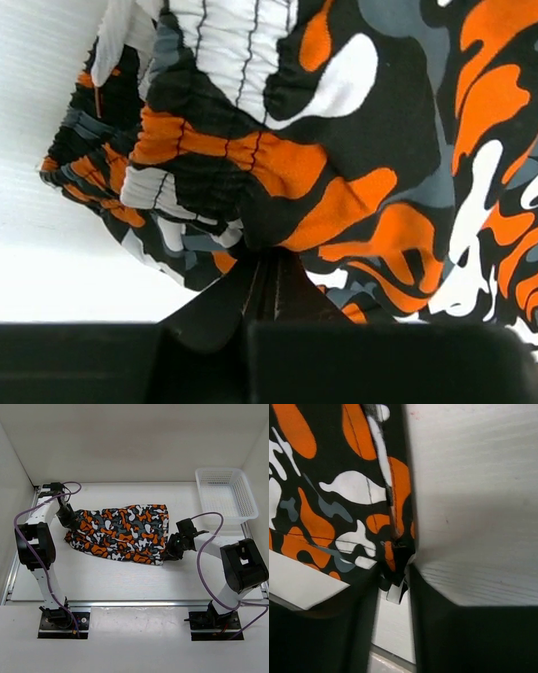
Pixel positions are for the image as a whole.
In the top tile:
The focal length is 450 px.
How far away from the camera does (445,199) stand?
5.33 inches

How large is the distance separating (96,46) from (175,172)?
51 millimetres

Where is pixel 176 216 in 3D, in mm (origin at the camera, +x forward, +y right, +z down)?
(131, -26, 4)

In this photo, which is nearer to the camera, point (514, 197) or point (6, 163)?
point (6, 163)

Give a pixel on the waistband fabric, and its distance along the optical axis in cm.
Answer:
(276, 149), 11.6 cm

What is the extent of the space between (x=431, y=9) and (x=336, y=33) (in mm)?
30

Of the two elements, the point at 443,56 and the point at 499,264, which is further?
the point at 499,264

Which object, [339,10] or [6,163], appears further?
[6,163]

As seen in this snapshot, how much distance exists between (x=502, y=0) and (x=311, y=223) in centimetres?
8.4

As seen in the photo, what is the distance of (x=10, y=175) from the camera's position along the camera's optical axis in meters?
0.190

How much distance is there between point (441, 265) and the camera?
0.149 m

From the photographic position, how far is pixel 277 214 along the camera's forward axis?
12.2 centimetres

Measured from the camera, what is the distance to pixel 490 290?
24.9 cm

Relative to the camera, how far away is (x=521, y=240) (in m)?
0.253

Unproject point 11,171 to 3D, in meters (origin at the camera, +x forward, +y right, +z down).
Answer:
(0.190, -0.106, -0.013)

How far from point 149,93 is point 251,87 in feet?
0.080

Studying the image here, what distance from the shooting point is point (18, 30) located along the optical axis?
0.157m

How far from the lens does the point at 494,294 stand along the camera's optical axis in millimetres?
261
